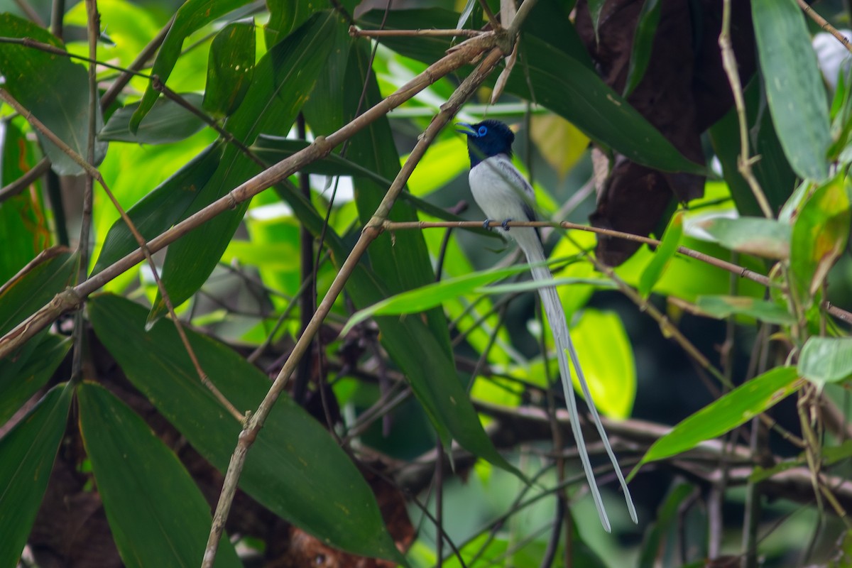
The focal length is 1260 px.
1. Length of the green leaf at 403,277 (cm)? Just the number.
41.7
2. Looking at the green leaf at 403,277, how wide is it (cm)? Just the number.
7.8
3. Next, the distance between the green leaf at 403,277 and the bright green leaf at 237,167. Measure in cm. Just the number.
19.1
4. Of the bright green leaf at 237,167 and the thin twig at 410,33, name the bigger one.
bright green leaf
